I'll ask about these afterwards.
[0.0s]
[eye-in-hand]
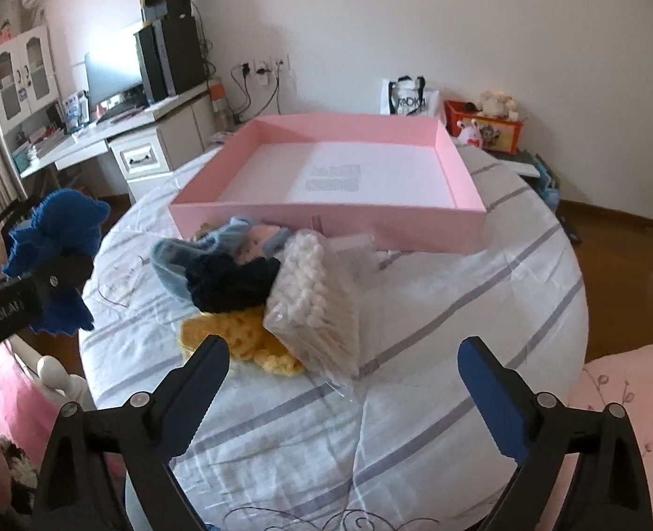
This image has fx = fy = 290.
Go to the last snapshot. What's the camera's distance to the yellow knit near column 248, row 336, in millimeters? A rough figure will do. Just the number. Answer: 166
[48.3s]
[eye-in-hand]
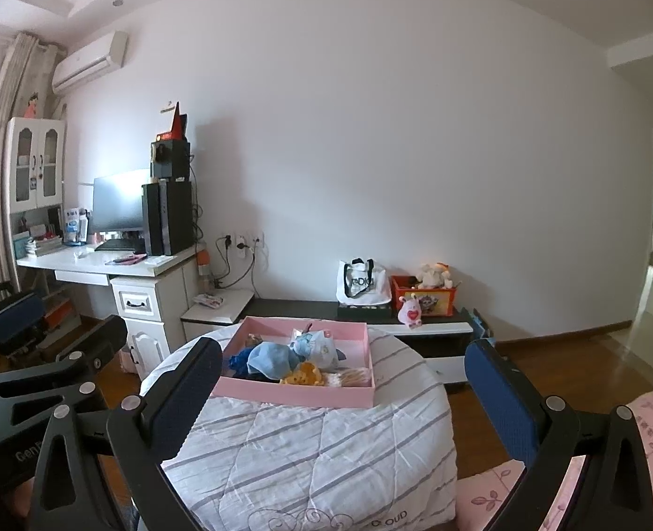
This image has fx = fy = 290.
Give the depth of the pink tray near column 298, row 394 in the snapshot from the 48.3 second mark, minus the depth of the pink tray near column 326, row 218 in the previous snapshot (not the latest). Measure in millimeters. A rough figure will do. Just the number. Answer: 219
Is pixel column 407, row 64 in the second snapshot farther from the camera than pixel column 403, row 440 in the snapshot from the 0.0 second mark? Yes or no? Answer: Yes.
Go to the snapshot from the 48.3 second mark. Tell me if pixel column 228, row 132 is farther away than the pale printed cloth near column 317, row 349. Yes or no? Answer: Yes.
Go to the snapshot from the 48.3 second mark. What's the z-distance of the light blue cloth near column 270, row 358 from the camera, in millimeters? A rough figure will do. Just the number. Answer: 458
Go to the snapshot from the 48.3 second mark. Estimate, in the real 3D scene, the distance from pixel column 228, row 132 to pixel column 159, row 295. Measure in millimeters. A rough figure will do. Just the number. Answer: 980
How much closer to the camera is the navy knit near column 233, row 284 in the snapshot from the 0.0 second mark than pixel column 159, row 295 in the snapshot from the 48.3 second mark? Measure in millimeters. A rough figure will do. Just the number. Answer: 1033
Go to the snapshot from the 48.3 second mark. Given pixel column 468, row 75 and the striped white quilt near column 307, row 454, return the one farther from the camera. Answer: pixel column 468, row 75
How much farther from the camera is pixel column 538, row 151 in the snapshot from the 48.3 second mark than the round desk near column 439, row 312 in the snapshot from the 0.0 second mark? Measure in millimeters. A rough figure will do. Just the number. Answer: 1251
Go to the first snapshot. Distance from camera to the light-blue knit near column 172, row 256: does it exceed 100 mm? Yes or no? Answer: Yes.
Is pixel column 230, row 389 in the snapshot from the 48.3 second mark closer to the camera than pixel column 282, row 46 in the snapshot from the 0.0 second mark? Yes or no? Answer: Yes.
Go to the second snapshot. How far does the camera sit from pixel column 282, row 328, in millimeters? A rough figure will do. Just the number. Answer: 684
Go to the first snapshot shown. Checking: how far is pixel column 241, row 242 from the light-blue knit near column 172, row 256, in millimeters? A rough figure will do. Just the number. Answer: 53
